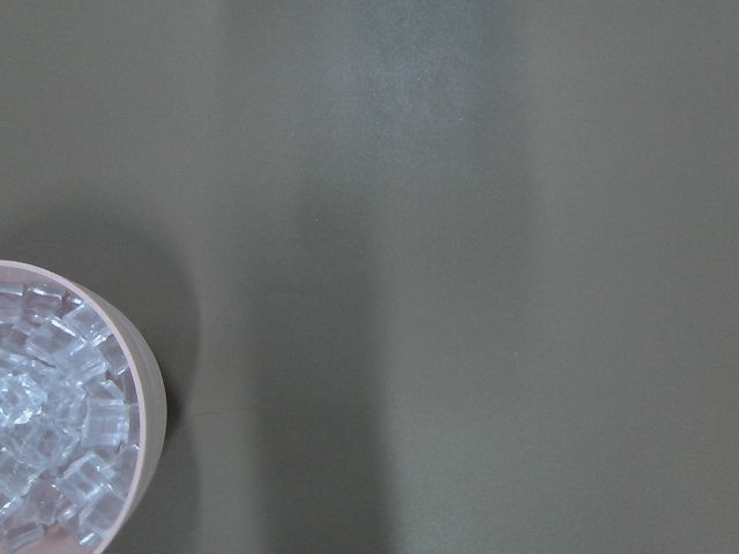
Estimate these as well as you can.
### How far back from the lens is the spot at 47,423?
33.7 cm

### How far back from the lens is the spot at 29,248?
41.6 cm

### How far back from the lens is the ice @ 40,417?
33.5 cm

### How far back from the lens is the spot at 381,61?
40.3 cm

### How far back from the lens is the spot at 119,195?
41.3 cm

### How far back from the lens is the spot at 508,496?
37.2 cm

